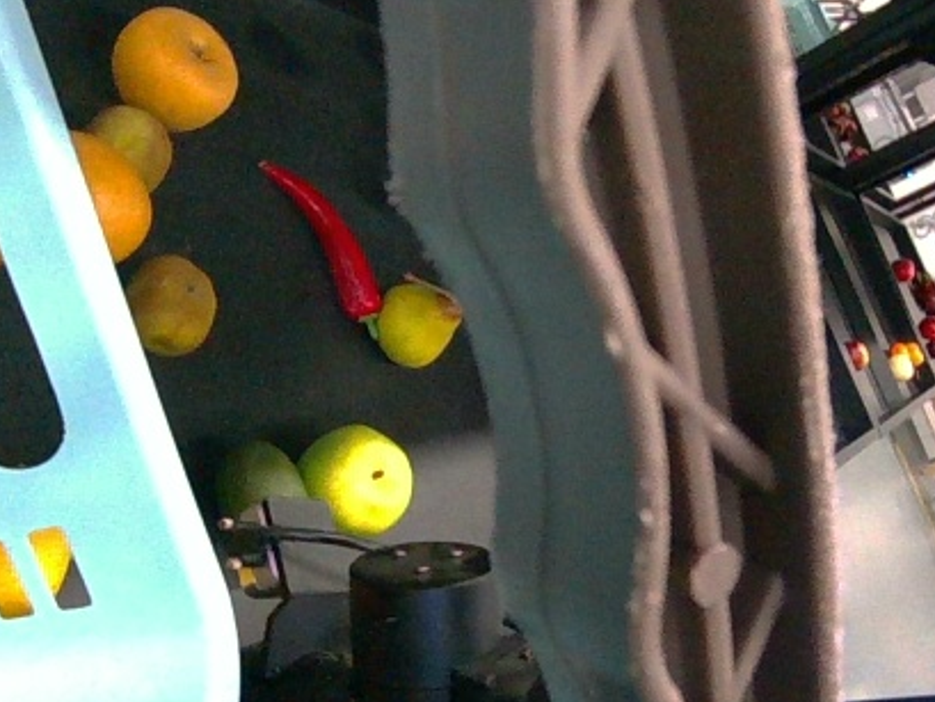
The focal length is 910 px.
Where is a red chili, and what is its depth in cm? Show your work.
Location: (339, 257)
Endpoints: (290, 171), (372, 313)
Apparent size = √((372 − 290)² + (313 − 171)²) = 164 px
Actual size ≈ 13.4 cm
Depth = focal length × actual size / apparent size = 910 × 13.4 / 164 = 74.4 cm
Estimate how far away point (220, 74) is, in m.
0.629
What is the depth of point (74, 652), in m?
0.237
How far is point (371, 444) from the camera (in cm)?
62.3
